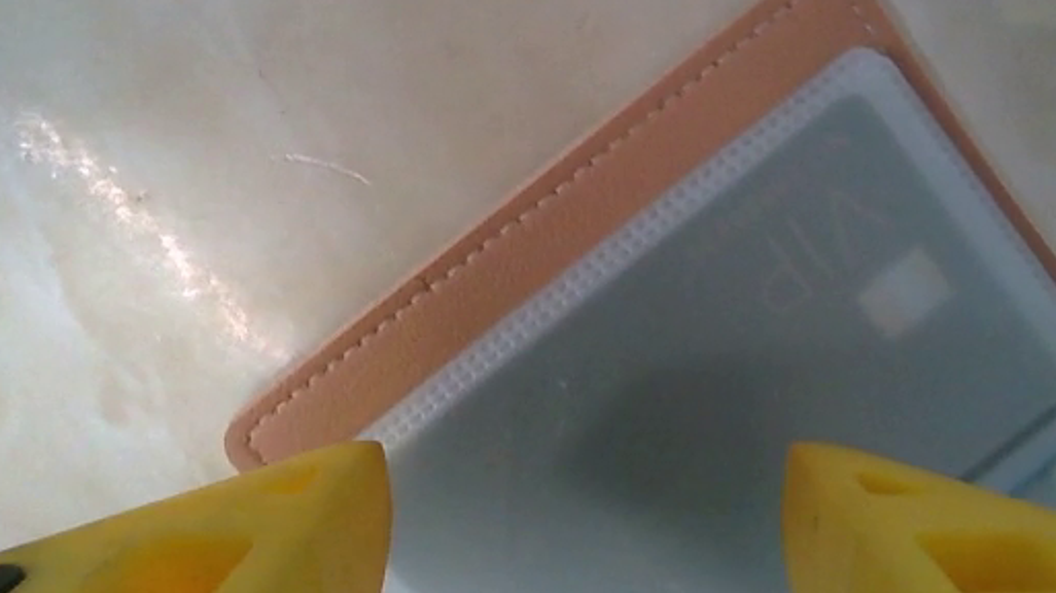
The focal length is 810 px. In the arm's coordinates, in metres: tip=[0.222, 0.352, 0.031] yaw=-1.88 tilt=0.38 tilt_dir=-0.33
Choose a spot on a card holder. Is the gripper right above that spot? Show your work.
Card holder: pixel (748, 334)
Where the gripper would land: (586, 442)
Offset right in the picture ≈ 0.022 m
Offset up in the picture ≈ 0.014 m
Picture right, in the arm's axes = (cos(yaw), sin(yaw)) = (cos(-1.88), sin(-1.88)) = (-0.304, -0.953)
Picture up, in the arm's axes = (-sin(yaw), cos(yaw)) = (0.953, -0.304)
Move = offset right × picture right + offset up × picture up = 0.022 × (-0.304, -0.953) + 0.014 × (0.953, -0.304) = (0.007, -0.025) m
New position = tip + move = (0.222, 0.352) + (0.007, -0.025) = (0.229, 0.327) m
Length of the move = √(0.007² + (-0.025)²) = 0.026 m
Lined up (within 0.02 m)? 0.026 ≥ 0.02, so no
